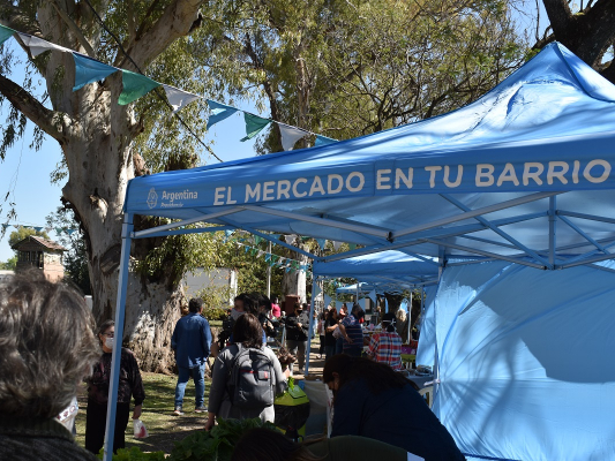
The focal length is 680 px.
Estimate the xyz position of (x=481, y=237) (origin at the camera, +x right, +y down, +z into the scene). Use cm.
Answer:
(158, 7, 612)

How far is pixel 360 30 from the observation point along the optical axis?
18.0 meters

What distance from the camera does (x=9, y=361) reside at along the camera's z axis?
1.33 meters

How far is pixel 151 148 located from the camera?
49.8 ft

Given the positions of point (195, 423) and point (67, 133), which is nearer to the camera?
point (195, 423)

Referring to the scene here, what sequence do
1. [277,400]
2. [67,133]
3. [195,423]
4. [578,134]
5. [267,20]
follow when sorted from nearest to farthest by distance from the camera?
[578,134] → [277,400] → [195,423] → [67,133] → [267,20]

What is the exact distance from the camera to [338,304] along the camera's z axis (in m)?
46.7

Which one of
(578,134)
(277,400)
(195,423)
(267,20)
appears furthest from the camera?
(267,20)

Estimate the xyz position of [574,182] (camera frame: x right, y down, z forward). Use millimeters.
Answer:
(1225, -220, 3107)

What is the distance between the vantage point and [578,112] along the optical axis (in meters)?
4.32

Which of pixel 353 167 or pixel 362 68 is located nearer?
pixel 353 167

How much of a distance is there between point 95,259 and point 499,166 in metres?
11.1

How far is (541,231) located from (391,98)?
11.9 meters

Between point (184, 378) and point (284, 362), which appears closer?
point (284, 362)

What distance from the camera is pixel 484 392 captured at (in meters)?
7.05

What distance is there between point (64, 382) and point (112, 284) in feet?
39.5

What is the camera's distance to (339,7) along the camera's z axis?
18846 millimetres

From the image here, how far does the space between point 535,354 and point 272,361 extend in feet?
9.61

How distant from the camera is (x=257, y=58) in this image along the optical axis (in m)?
22.1

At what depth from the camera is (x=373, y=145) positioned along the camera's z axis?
4509mm

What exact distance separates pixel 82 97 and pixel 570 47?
8650mm

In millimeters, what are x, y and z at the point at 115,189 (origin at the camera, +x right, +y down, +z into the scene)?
(-3702, -792, 13045)

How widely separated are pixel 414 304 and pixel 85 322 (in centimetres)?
3643
